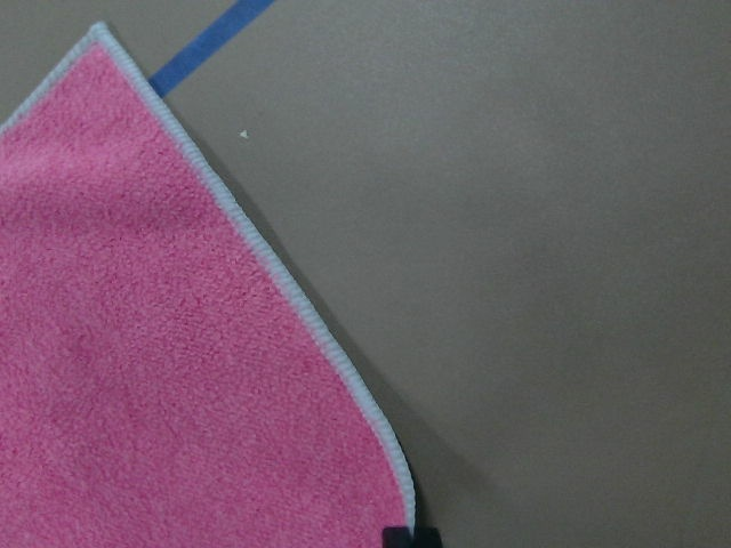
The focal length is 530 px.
Need the camera-distance difference: the point at [15, 409] minus the point at [265, 402]. Measure in inches. No need to be exact. Format: JSON Answer: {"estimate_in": 1}
For this photo, is the point at [636, 98] or the point at [225, 219] closer to the camera? Format: JSON Answer: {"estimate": "point at [636, 98]"}
Let me know the depth of the point at [24, 184]. Measure in inches. No need to be exact. Format: JSON Answer: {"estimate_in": 9}
Need depth of the point at [720, 142] from the camera. Measure in inches. No need to be exact. Format: JSON Answer: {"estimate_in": 6}
Could you estimate how far the point at [497, 62] is from the camera? Measure in inches. No need to be exact. Format: JSON Answer: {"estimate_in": 7}
Measure the straight-line distance from the point at [497, 62] to the point at [15, 409]. Measure in inches. No need to be exact. Format: JSON Answer: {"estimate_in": 9}
